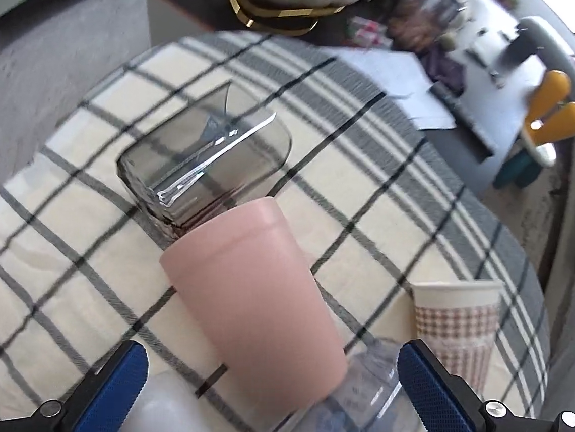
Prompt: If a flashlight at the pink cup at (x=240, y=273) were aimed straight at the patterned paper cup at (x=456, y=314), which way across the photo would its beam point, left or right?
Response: Right.

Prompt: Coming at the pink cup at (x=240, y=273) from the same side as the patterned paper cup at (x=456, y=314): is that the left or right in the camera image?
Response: Right.

